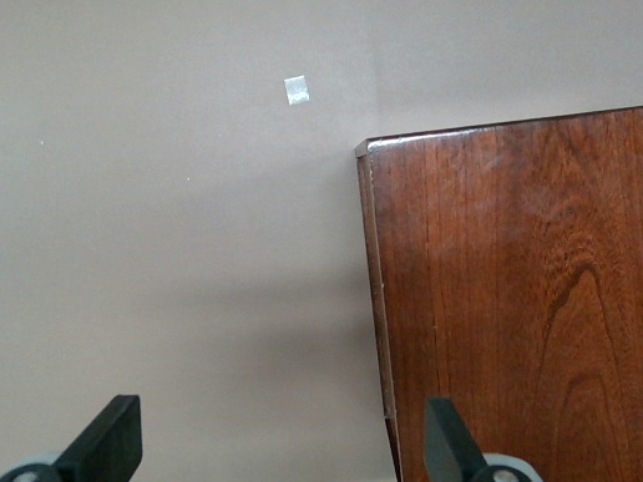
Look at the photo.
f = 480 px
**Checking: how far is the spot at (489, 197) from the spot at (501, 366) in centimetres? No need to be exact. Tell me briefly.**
approx 13 centimetres

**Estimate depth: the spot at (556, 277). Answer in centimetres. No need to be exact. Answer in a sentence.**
The depth is 37 centimetres.

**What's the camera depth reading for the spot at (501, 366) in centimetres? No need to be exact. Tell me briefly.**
Maybe 38 centimetres.

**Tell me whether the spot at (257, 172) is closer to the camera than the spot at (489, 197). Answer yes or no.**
No

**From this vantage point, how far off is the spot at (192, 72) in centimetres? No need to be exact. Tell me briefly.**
Somewhere near 55 centimetres.

